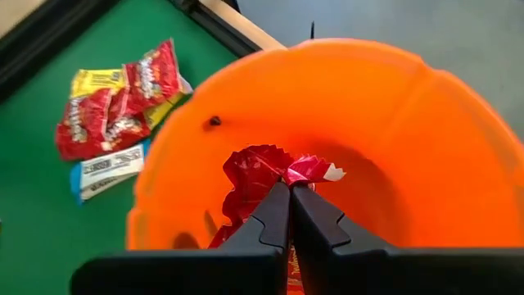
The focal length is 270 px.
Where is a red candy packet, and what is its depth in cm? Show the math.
Position in the image: (80, 128)
Opposite edges: (76, 158), (86, 96)
Size in the image = sqrt((86 - 76)^2 + (158 - 96)^2) = 63 px
Real size: about 7.1 cm
Distance from the camera = focal length * real size / size in the image = 270 * 7.1 / 63 = 30.4 cm
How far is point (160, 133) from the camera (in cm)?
14.0
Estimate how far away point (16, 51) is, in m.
0.357
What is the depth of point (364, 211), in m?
0.225
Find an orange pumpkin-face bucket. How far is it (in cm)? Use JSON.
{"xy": [345, 101], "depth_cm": 17.7}
